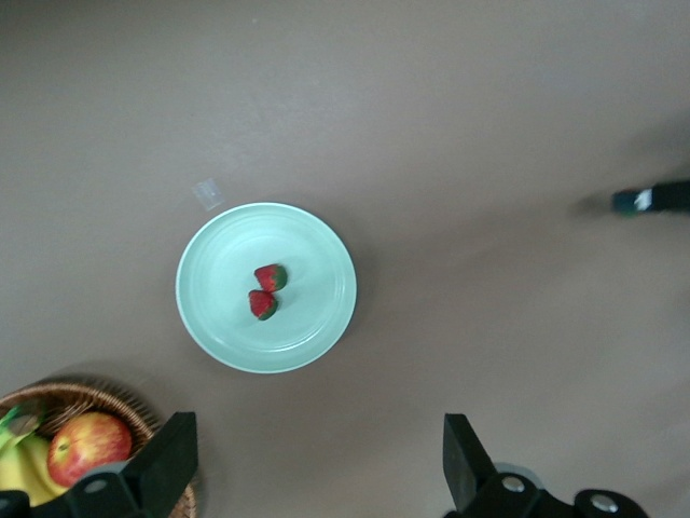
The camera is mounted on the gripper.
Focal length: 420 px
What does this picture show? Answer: It shows a robot gripper's view of a surface with two strawberries on a light turquoise plate and a basket of fruit in the corner.
Can you tell me whether the red-yellow apple at pixel (90, 449) or pixel (571, 476) is closer to the camera? Answer in a sentence. Answer: Depth-wise, of the red-yellow apple at pixel (90, 449) and pixel (571, 476), the nearer is the red-yellow apple at pixel (90, 449).
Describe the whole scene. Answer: A round, pale turquoise plate holding two strawberries sits on a plain grey-brown surface. In the lower left, a woven basket holds a red and yellow apple and some bananas, partly hidden by a black gripper jaw. Another black jaw shows at the bottom right, and a dark object with a white patch pokes in from the right edge.
